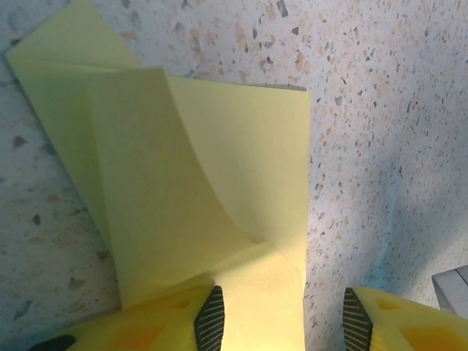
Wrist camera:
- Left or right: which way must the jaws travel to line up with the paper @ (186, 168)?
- Left
